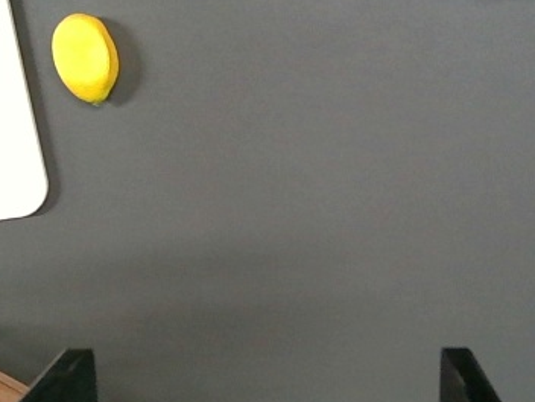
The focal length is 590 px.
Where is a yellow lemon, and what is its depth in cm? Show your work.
Location: (84, 51)
Endpoints: (65, 17), (105, 98)
Apparent span = sqrt((105 - 65)^2 + (98 - 17)^2) = 90 px
Actual span ≈ 8.3 cm
Depth = focal length * actual span / apparent span = 590 * 8.3 / 90 = 54.4 cm
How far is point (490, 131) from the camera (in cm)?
59.4
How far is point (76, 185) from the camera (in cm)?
61.3
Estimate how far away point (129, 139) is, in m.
0.604
